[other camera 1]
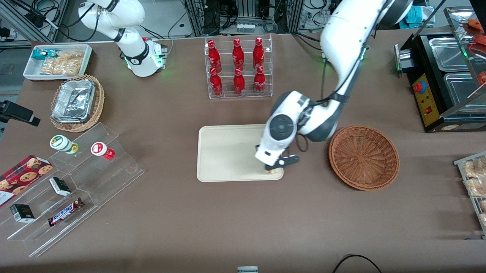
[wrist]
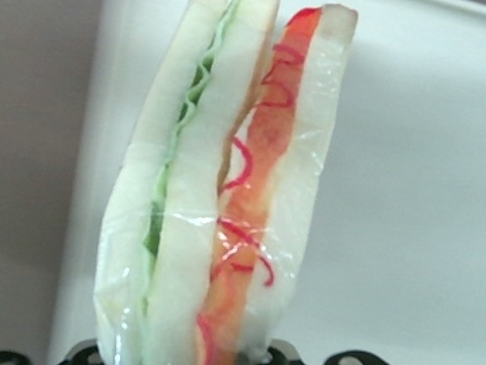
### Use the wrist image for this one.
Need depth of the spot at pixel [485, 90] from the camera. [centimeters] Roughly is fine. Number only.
24

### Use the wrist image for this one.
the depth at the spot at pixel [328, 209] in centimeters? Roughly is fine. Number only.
26

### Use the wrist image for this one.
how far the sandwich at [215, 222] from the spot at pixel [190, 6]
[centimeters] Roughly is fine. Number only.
7

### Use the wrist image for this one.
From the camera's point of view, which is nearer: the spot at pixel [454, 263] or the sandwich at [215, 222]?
sandwich at [215, 222]

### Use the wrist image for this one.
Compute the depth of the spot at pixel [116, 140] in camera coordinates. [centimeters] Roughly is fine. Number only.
25

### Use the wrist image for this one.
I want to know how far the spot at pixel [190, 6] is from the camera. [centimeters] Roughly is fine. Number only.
16

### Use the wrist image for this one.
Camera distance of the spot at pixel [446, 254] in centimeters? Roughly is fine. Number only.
27

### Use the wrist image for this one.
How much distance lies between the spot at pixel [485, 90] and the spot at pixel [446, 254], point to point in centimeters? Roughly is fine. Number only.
9

